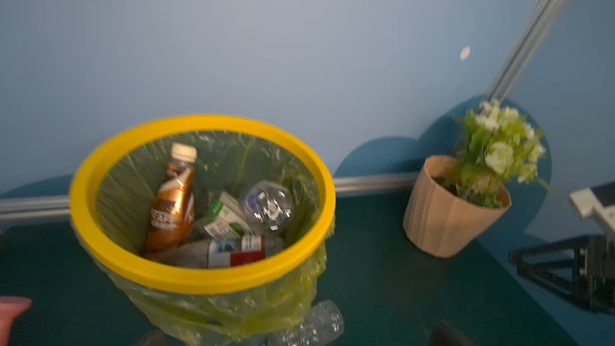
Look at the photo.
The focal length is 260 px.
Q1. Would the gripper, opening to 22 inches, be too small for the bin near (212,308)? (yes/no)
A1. No

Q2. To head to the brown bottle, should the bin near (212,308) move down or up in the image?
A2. up

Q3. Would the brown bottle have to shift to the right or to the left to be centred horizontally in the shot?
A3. right

